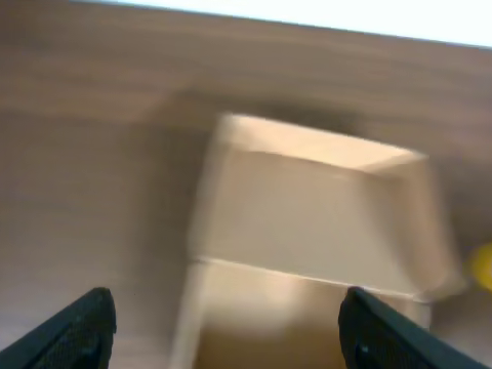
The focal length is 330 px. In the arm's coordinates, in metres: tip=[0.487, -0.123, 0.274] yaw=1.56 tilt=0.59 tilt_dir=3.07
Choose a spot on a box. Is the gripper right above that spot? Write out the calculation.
Box: pixel (320, 221)
Going straight down, the gripper lands at: (224, 254)
Gap right in the picture ≈ 0.089 m
Gap up in the picture ≈ 0.028 m
Picture right, in the arm's axes = (cos(yaw), sin(yaw)) = (cos(1.56), sin(1.56)) = (0.011, 1.000)
Picture up, in the arm's axes = (-sin(yaw), cos(yaw)) = (-1.000, 0.011)
Move = gap right * picture right + gap up * picture up = 0.089 * (0.011, 1.000) + 0.028 * (-1.000, 0.011) = (-0.027, 0.089) m
New position = tip + move = (0.487, -0.123) + (-0.027, 0.089) = (0.460, -0.034) m
Distance to move = sqrt((-0.027)^2 + 0.089^2) = 0.093 m
Lined up (within 0.02 m)? 0.093 >= 0.02, so no
